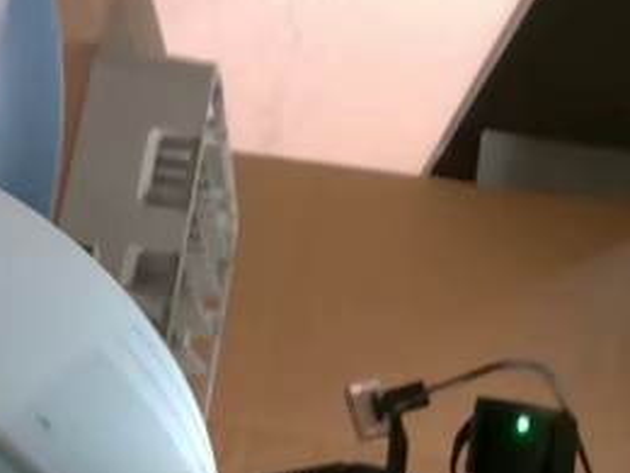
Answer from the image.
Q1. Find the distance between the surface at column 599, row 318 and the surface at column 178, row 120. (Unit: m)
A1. I'd say 0.844 m.

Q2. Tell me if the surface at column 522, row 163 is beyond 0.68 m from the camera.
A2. Yes

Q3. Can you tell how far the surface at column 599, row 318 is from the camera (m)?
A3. That's 1.240 m.

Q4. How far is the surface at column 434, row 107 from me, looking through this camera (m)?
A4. Roughly 1.080 m from the viewpoint.

